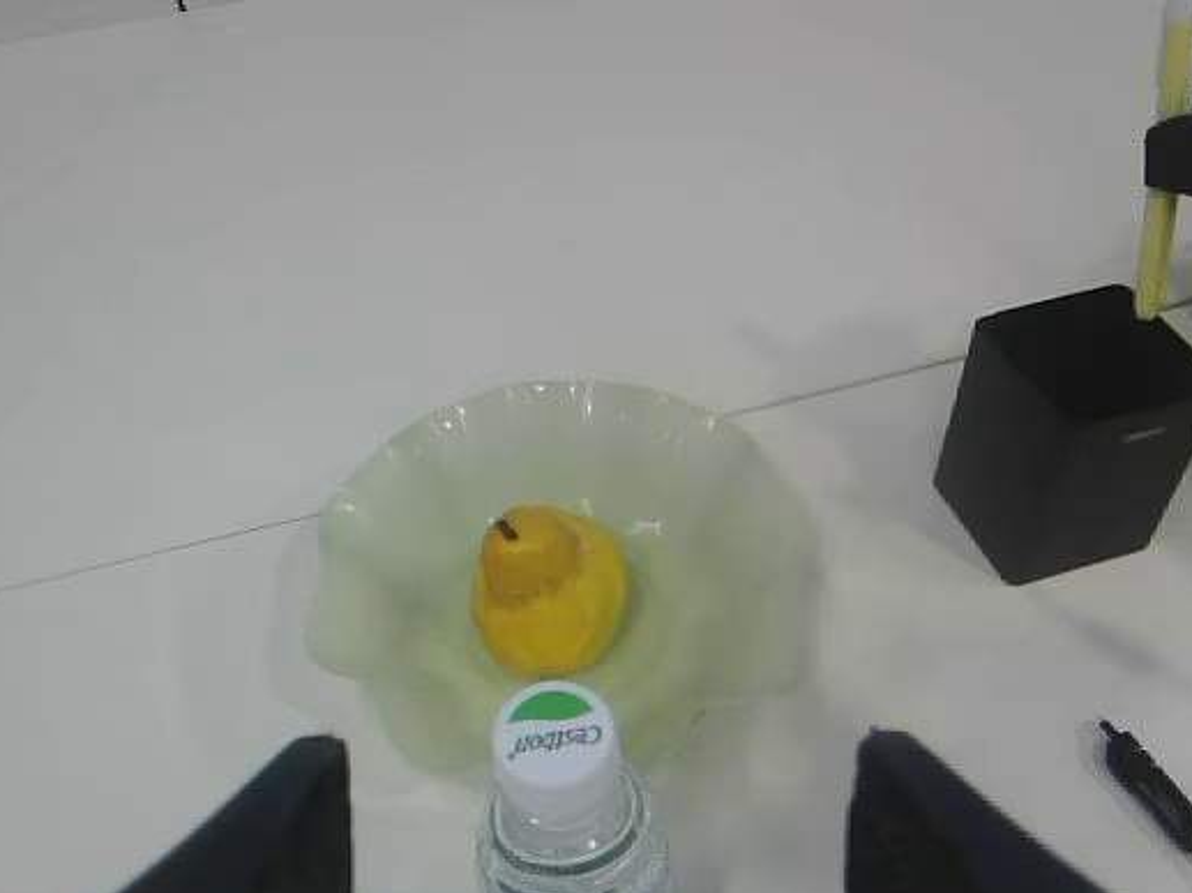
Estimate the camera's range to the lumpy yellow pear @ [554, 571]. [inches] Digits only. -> 17.9
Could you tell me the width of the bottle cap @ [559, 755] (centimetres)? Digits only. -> 3.1
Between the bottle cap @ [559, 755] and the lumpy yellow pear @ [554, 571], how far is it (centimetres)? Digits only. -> 18.1
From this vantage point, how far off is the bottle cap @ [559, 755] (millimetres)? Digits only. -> 277
